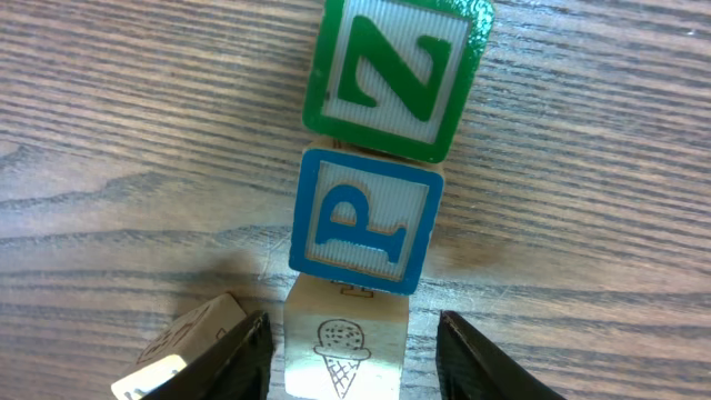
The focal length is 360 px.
The spot at pixel 559,228: less than 3 inches from camera? True or false? Answer: false
How far apart are the spot at pixel 194,77 and the spot at pixel 590,106 in real space, point to point? In inches, please. Answer in a sentence. Answer: The distance from the spot at pixel 194,77 to the spot at pixel 590,106 is 4.2 inches.
How far off is the spot at pixel 672,287 from whoever took this picture? In inches, please. Answer in a sentence. Answer: The z-distance from the camera to the spot at pixel 672,287 is 4.0 inches.
